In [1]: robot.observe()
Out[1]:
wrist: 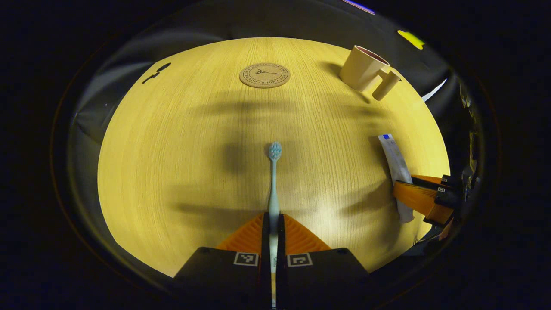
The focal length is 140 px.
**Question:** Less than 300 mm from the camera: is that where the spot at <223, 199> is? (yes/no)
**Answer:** Yes

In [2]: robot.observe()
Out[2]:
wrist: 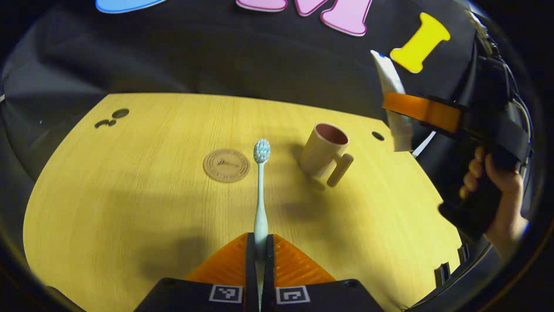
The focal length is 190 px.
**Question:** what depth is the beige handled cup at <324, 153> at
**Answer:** Approximately 326 mm

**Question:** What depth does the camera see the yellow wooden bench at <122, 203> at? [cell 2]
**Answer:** Approximately 215 mm

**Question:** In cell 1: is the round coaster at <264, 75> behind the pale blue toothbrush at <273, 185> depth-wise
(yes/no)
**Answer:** Yes

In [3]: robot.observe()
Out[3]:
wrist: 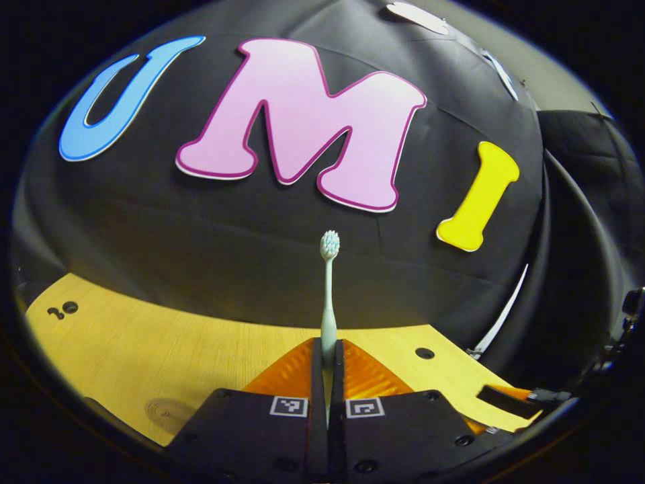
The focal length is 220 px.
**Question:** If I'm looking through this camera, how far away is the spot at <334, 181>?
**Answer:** Approximately 314 mm

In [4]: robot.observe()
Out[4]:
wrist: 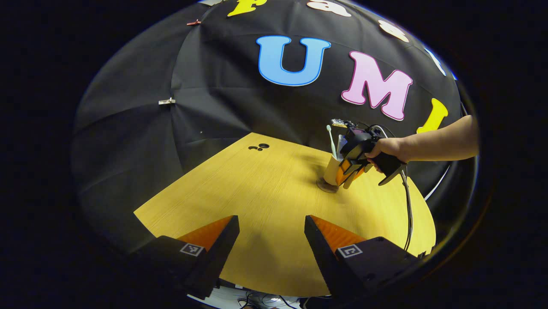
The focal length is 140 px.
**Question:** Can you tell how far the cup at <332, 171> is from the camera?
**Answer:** Approximately 369 mm

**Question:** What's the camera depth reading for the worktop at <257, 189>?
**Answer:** Approximately 378 mm

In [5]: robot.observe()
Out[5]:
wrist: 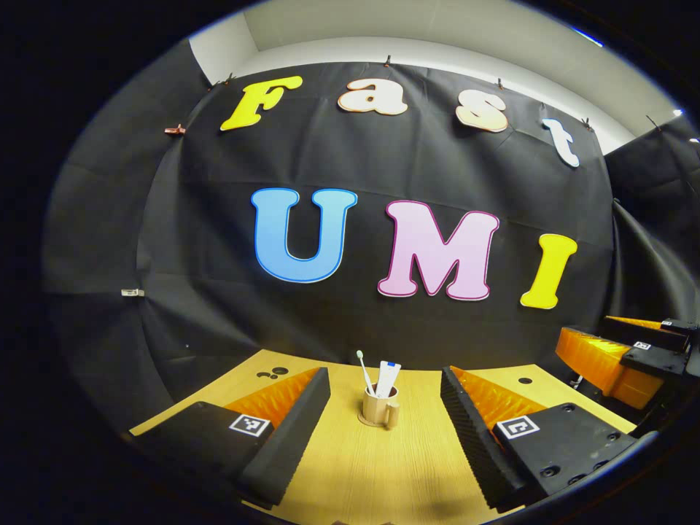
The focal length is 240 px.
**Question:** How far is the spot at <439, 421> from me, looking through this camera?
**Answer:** Approximately 392 mm

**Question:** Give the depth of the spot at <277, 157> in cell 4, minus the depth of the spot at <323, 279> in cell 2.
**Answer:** 495 mm

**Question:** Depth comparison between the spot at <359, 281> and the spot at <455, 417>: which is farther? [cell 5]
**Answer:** The spot at <359, 281>

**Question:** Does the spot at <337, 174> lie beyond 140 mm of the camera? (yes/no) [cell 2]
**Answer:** Yes

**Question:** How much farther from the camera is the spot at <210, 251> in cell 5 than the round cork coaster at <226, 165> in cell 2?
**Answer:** 357 mm

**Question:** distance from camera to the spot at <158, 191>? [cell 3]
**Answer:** Approximately 253 mm

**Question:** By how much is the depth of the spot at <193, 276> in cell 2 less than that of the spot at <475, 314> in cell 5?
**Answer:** 561 mm

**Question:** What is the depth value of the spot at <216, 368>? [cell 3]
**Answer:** Approximately 255 mm

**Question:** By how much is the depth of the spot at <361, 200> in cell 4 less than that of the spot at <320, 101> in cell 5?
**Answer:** 303 mm

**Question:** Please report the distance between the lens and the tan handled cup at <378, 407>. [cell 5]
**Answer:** Approximately 405 mm

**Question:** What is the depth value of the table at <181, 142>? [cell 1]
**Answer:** Approximately 157 mm

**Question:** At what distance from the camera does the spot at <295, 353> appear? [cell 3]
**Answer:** Approximately 114 mm

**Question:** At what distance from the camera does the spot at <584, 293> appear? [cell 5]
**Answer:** Approximately 541 mm

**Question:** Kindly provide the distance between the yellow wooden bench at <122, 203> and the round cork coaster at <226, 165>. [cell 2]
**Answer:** Approximately 203 mm

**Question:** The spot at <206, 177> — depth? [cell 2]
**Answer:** Approximately 306 mm

